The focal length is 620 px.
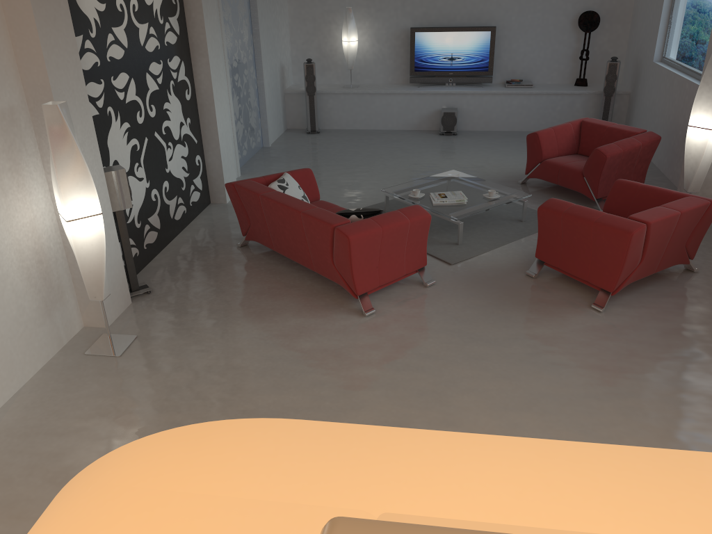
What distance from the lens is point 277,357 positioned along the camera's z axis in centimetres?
440

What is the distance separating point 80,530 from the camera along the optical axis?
1029mm

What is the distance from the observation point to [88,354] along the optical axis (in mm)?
4482

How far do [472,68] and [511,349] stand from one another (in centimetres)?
689

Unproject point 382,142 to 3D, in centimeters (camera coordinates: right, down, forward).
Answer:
(42, -193, 960)

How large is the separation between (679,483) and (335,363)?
3407mm

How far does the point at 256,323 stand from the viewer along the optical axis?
15.8 feet

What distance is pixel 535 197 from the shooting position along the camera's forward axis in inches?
284

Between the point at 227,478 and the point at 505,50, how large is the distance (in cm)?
1024

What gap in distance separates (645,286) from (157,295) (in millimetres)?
4140

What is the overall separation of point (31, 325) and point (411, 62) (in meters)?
7.71

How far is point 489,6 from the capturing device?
9859 millimetres

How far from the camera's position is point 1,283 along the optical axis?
3919mm

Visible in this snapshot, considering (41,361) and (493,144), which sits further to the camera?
(493,144)

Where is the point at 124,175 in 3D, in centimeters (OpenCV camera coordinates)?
(-182, -72, 484)

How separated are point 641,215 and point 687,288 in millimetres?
962

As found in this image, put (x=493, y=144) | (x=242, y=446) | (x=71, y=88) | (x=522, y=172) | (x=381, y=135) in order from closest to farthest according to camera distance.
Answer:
(x=242, y=446)
(x=71, y=88)
(x=522, y=172)
(x=493, y=144)
(x=381, y=135)

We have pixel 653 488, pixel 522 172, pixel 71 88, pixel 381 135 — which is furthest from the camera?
pixel 381 135

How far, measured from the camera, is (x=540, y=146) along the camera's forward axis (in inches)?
285

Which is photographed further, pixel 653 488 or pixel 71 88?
pixel 71 88

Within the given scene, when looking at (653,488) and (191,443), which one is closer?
(653,488)

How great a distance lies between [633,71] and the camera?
9.43 m

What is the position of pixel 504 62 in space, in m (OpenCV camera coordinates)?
(2.45, -3.37, 10.20)
